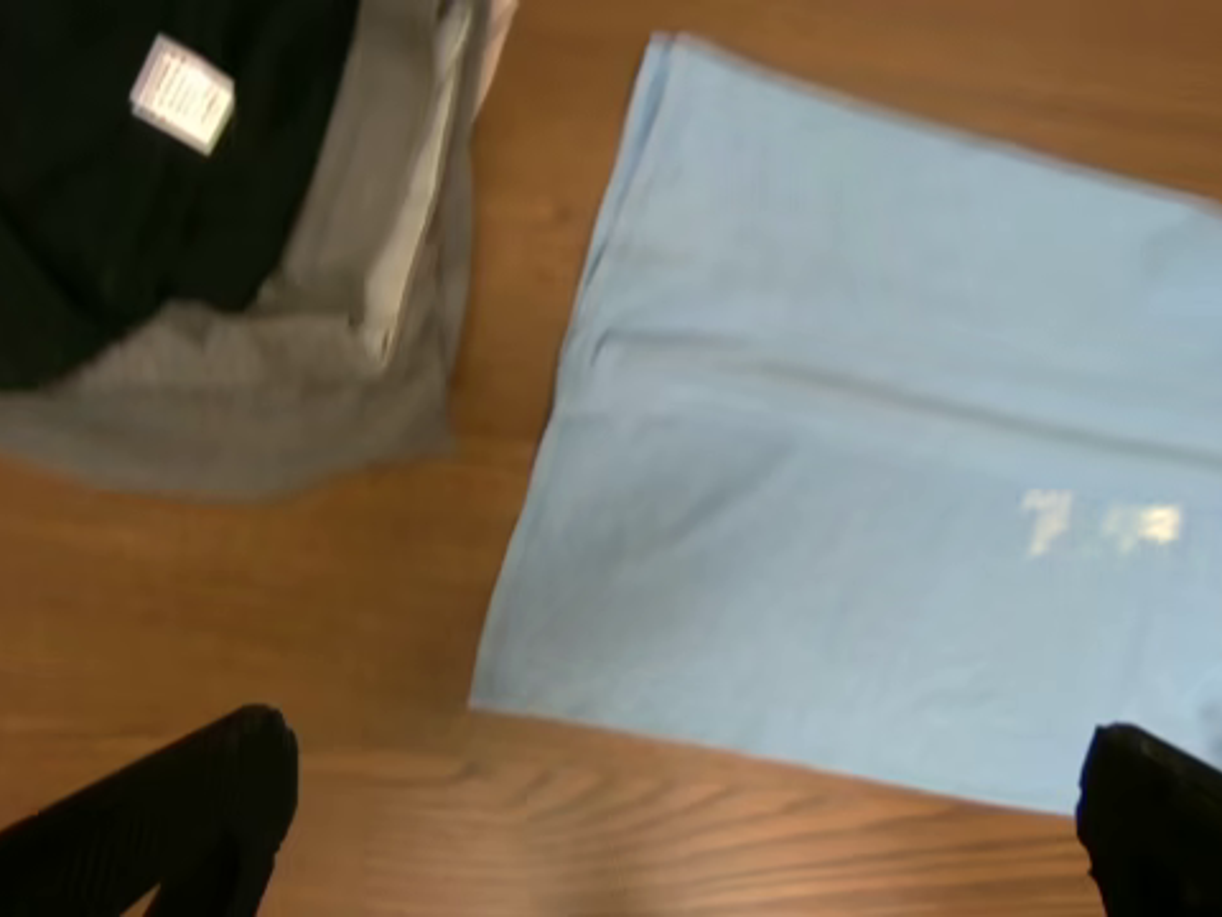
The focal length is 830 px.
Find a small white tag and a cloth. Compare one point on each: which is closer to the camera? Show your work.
Small white tag: at (184, 90), depth ≈ 30.4 cm
Cloth: at (1014, 434), depth ≈ 43.1 cm
Comparison: 30.4 < 43.1
Answer: small white tag
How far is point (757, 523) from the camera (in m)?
0.423
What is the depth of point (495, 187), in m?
0.410
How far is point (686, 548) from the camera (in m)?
0.421
